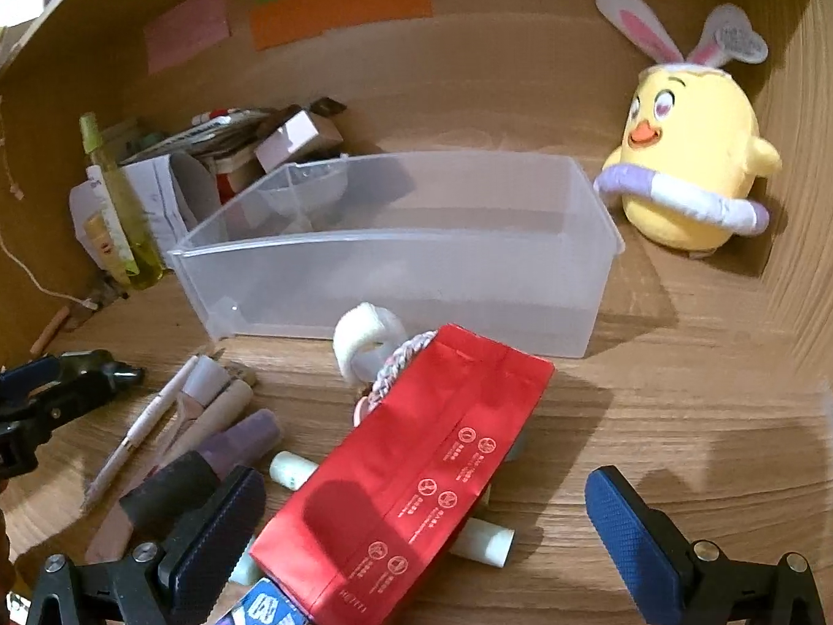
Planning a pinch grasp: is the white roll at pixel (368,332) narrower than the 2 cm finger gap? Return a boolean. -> false
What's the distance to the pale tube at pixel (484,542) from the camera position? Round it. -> ~13 cm
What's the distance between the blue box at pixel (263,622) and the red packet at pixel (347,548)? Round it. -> ~5 cm
